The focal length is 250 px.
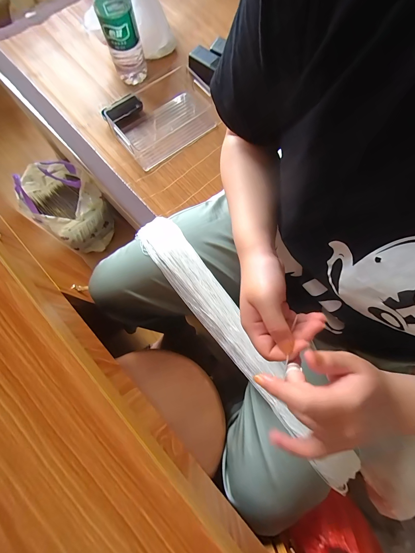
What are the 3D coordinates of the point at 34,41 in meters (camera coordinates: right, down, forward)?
(-0.495, -0.674, 0.705)

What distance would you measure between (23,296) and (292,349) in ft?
0.836

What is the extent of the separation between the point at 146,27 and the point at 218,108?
1.781 ft

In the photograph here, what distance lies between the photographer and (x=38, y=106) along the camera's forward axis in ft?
2.102

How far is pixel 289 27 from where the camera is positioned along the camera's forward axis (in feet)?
0.610

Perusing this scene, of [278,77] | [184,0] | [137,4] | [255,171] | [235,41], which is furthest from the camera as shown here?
[184,0]

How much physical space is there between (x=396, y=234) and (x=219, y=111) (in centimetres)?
27.2

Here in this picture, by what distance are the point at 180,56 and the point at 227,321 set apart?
86.3 cm

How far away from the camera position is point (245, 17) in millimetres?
225

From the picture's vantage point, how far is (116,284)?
1.464 ft

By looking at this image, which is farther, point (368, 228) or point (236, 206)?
point (236, 206)

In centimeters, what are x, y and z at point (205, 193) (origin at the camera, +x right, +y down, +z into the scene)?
(-0.6, -21.8, 64.8)

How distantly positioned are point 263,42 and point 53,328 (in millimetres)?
303

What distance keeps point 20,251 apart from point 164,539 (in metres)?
0.393

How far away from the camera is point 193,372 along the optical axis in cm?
49.4

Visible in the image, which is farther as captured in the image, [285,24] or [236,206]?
[236,206]

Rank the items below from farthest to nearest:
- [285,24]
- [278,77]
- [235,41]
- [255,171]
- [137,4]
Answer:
1. [137,4]
2. [255,171]
3. [235,41]
4. [278,77]
5. [285,24]

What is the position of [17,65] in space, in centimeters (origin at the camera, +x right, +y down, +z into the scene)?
(-54.3, -60.2, 70.4)

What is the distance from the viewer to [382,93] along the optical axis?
16.4 cm

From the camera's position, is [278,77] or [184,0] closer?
[278,77]

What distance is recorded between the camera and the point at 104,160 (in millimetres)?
620

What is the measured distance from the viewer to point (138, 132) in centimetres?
70.9

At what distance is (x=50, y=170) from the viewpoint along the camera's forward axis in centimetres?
84.4
